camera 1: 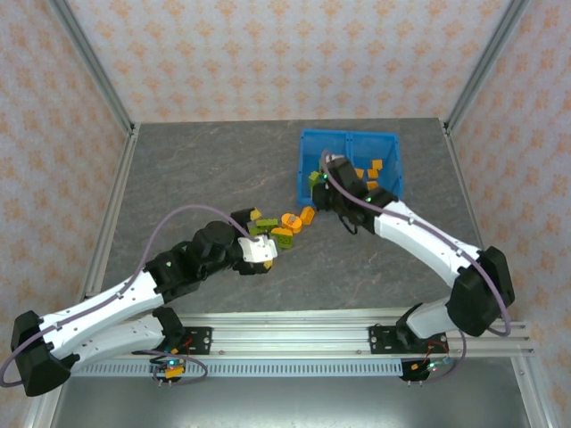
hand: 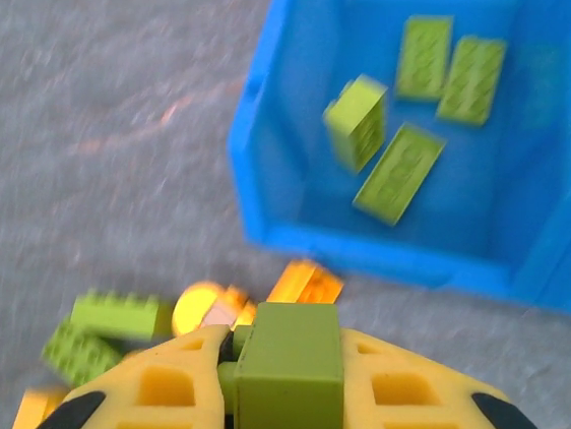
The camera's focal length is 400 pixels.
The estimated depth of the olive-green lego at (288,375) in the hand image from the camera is 6cm.
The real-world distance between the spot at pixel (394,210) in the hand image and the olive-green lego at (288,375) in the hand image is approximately 21cm.
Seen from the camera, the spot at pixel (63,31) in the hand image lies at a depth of 40cm.
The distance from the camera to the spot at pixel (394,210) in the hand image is 26cm.
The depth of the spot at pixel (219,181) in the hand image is 31cm.
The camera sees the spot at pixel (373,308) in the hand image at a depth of 26cm.
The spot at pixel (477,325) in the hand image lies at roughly 24cm from the camera.
